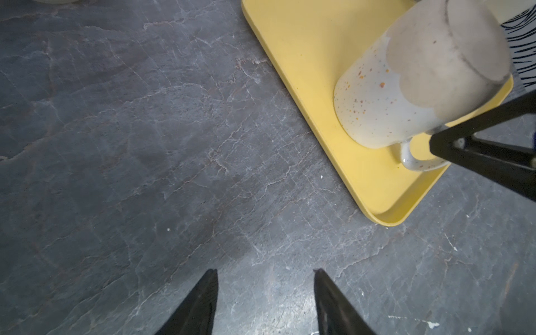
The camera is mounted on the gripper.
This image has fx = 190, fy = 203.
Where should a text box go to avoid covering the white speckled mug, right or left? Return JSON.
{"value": "left"}
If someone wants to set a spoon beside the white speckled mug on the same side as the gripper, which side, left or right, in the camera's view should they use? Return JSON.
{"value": "left"}
